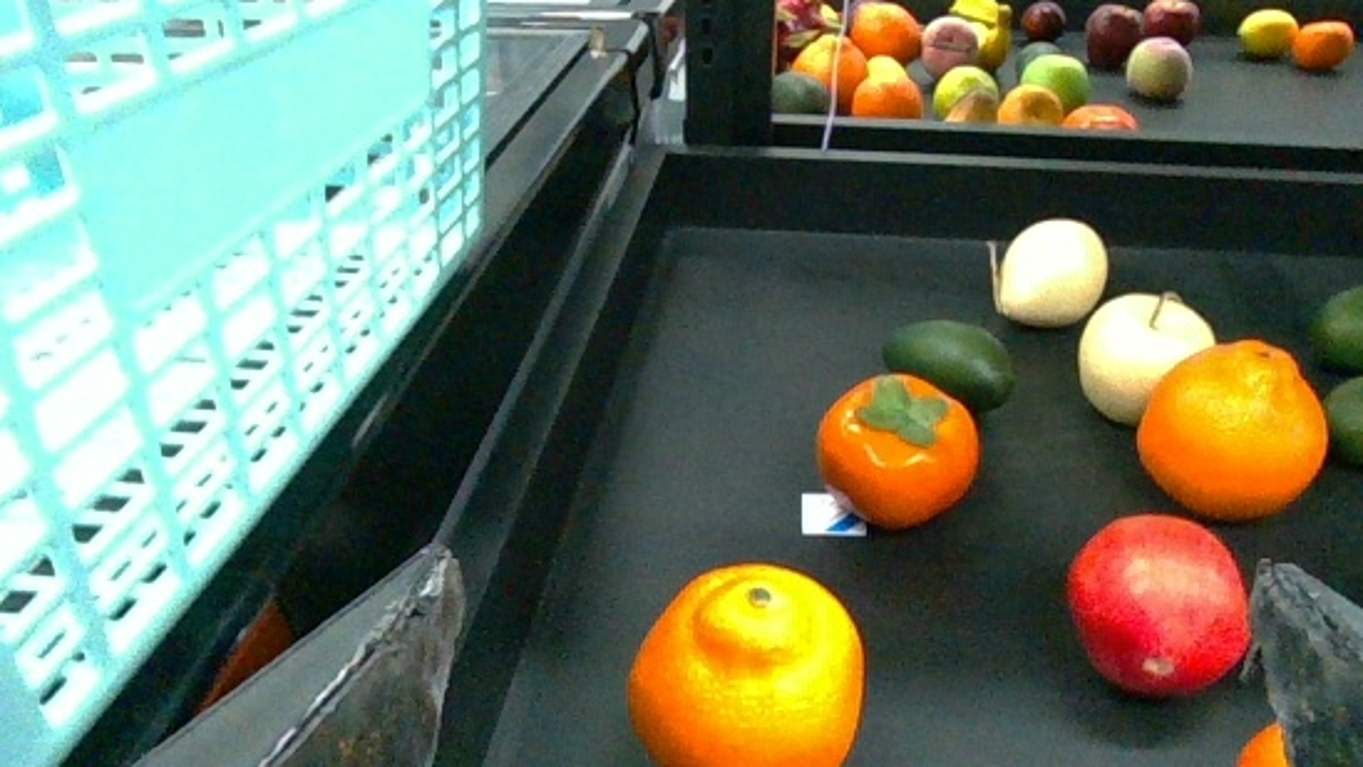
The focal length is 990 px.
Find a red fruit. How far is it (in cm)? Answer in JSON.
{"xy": [1163, 601], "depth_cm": 45.4}
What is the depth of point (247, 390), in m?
0.306
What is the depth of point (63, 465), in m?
0.242
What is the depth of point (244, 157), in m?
0.287
